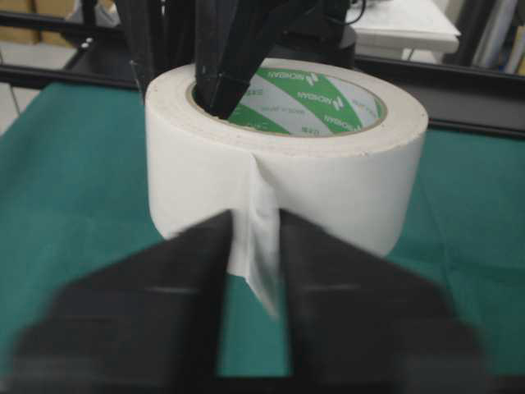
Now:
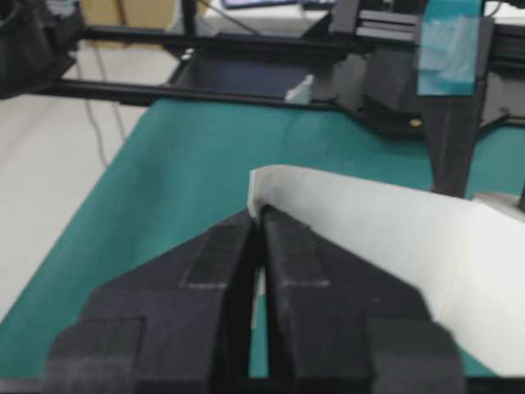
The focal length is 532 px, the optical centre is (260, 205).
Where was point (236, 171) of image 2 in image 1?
[125, 150]
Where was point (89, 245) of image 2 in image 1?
out of view
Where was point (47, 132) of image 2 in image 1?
out of view
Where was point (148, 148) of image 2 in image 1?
[41, 125]
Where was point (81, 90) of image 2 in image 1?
out of view
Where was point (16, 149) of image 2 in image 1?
out of view
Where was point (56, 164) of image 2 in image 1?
out of view
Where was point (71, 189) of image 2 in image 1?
out of view
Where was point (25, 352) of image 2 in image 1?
out of view
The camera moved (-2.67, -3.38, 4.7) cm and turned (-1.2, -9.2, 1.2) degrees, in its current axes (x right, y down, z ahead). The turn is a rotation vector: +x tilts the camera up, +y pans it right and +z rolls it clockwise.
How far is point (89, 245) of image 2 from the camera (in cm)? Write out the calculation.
In image 1: out of view, so can't triangulate
Estimated depth ≈ 43.2 cm
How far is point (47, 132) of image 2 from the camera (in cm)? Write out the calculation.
In image 1: out of view, so can't triangulate
Estimated depth ≈ 181.6 cm
